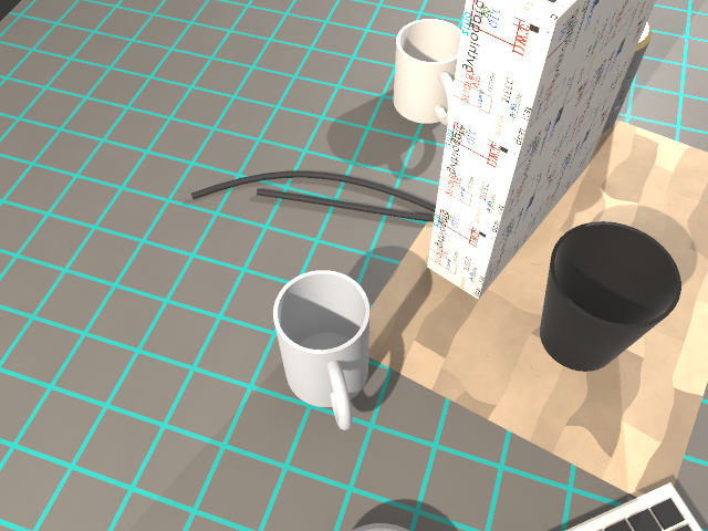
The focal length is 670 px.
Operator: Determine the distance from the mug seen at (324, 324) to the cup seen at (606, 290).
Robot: That's roughly 9.2 in.
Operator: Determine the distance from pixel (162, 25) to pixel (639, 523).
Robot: That's roughly 28.1 in.
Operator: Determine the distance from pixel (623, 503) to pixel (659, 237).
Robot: That's roughly 10.0 in.
